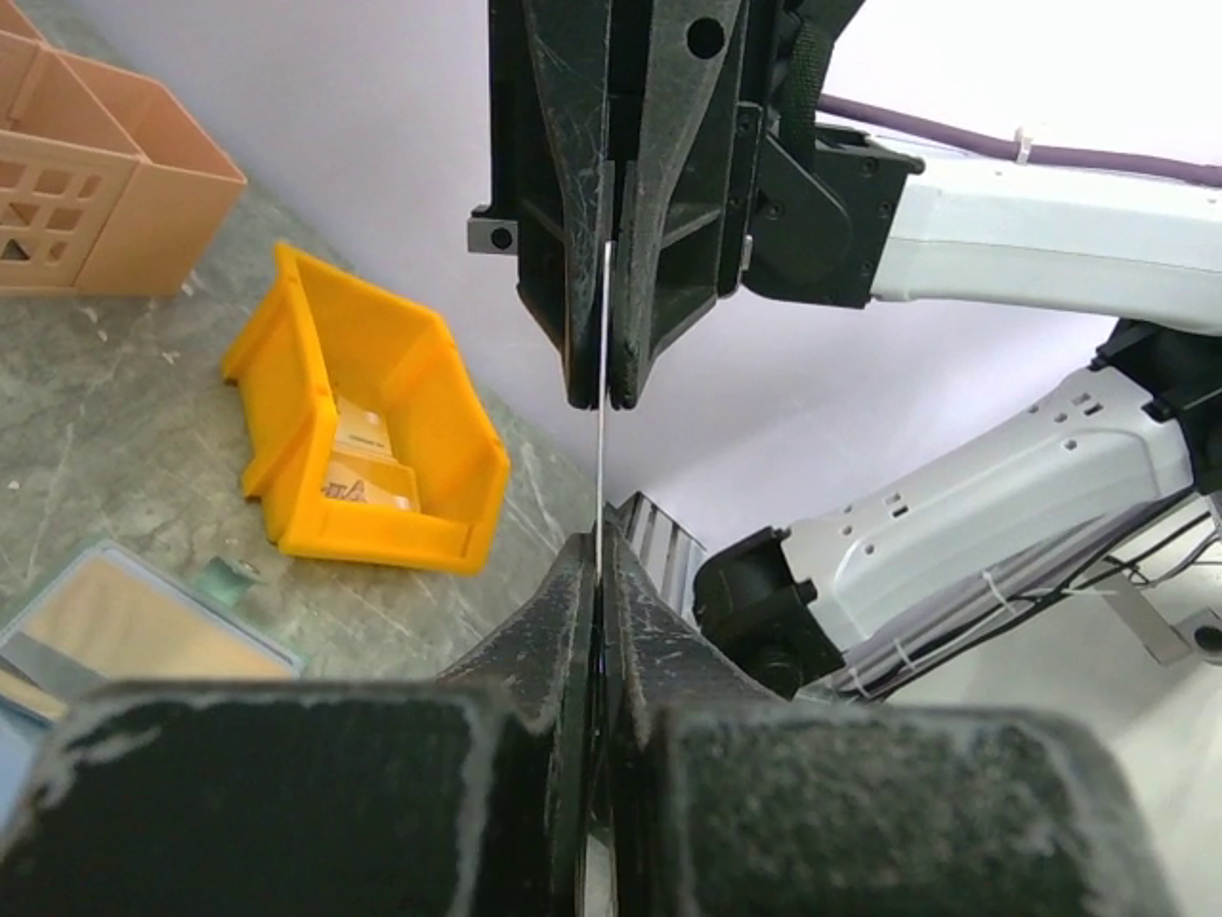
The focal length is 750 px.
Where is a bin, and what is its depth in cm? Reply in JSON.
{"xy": [413, 377], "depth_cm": 49.6}
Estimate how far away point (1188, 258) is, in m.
0.298
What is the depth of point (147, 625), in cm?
27.5
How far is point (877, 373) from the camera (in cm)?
66.6
